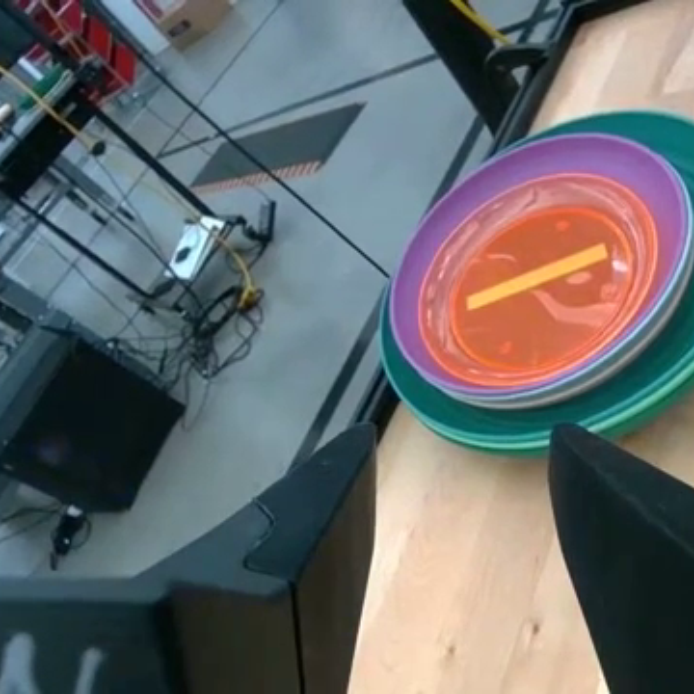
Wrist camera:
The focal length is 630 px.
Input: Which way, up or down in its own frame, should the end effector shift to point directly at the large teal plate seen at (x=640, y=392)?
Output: Down
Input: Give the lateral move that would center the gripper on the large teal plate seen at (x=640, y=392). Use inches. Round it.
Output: Right by 4 in
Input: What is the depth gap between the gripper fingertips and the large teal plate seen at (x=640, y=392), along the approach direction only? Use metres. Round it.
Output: 0.20 m
